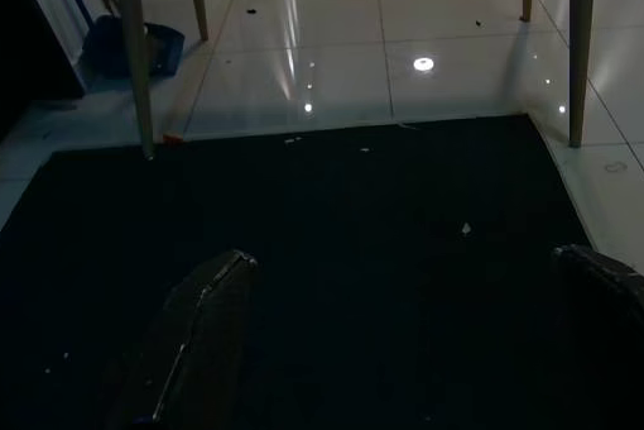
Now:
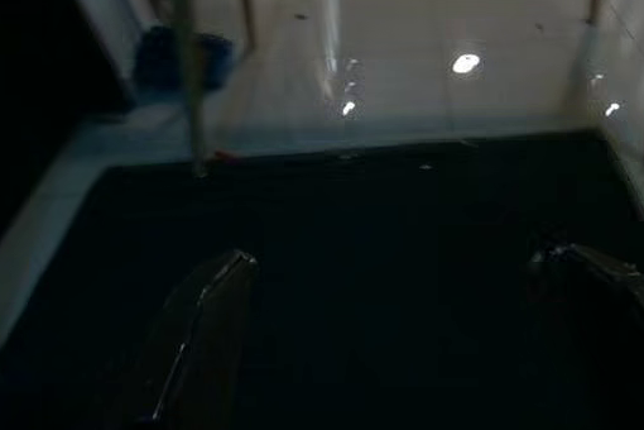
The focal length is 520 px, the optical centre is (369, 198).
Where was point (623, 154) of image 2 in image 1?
[548, 136]
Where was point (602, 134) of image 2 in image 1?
[531, 118]
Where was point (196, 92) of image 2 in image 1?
[144, 76]
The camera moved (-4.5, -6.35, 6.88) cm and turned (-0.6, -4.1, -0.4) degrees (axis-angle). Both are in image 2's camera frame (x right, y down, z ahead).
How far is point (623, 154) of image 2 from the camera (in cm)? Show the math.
Same point in image 1: (548, 136)
Lens distortion: small
With the camera's turn undone = (548, 136) rotated by (0.6, 4.1, 0.4) degrees = (591, 130)
Disparity in x = 591 - 623 = -32 px
Pixels from centre = 591 - 369 = 222 px
Depth = (focal length * move right - pixels from centre * move ahead) / disparity = (520 * (-4.5) - 222 * 6.88) / (-32) = (-2340 - 1527.36) / (-32) = -3867.36 / (-32) = 120.9 cm
